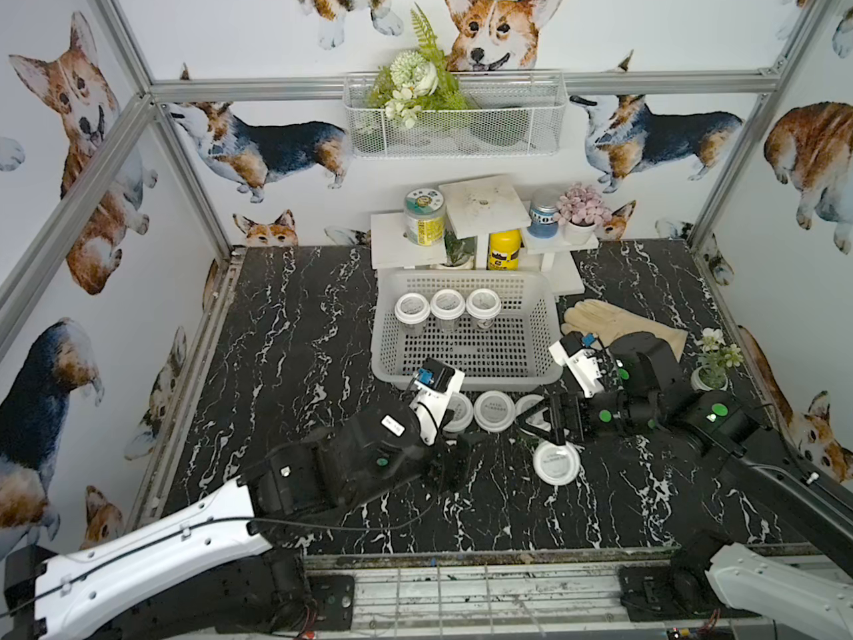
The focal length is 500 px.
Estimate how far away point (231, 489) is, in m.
0.470
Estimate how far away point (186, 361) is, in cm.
109.0
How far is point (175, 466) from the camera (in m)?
0.901
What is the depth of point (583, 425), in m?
0.645
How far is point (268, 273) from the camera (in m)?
1.196
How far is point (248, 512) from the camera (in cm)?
45.6
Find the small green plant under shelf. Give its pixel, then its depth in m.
(459, 251), 1.121 m
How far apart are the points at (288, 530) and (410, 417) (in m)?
0.151
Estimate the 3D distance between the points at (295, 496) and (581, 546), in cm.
54.6
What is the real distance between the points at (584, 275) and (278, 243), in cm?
76.1
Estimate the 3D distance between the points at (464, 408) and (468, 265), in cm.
33.1
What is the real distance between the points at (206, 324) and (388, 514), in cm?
62.4
